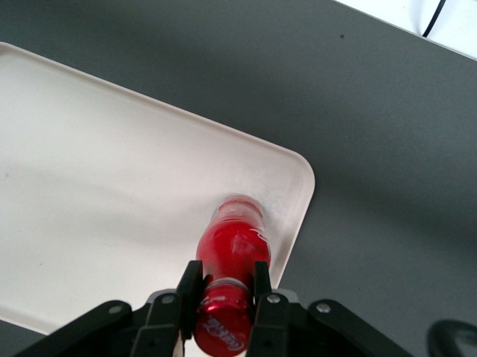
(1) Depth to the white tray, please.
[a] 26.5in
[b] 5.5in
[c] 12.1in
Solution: c
